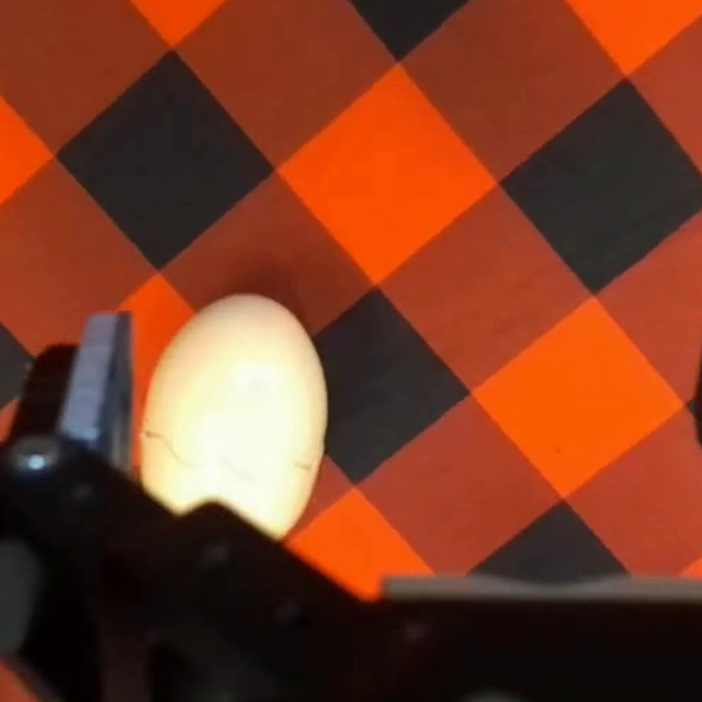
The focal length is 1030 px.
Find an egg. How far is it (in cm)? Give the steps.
Position in the image: (237, 395)
Edge pixels: (150, 387), (325, 431)
Size in the image = √((325 − 150)² + (431 − 387)²) = 180 px
Physical size ≈ 4.1 cm
Distance from the camera = focal length × physical size / size in the image = 1030 × 4.1 / 180 = 23.5 cm
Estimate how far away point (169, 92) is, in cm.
25.6
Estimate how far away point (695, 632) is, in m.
0.092
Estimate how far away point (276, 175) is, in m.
0.260
